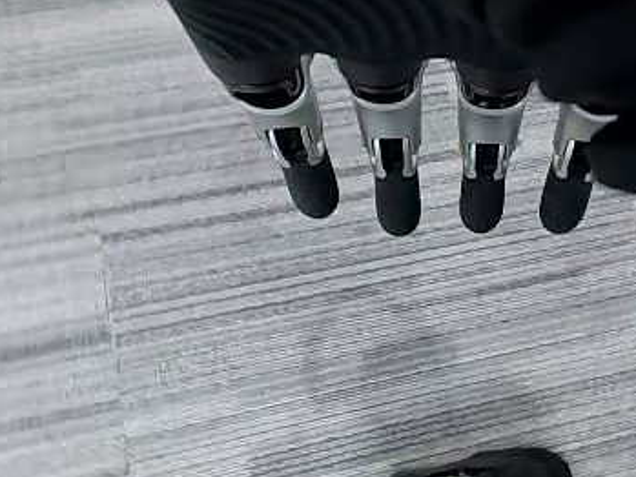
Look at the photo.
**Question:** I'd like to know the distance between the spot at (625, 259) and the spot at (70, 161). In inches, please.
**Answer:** 21.8 in

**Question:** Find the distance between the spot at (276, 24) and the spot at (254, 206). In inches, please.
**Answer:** 19.4 in

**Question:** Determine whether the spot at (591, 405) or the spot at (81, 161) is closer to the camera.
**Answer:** The spot at (591, 405)

